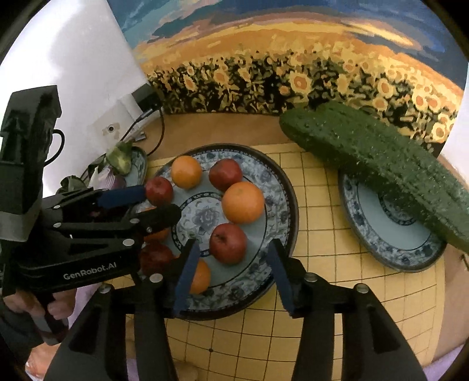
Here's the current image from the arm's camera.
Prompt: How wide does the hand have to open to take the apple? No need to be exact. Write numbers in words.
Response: three centimetres

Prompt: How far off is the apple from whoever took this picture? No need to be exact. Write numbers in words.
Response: twelve centimetres

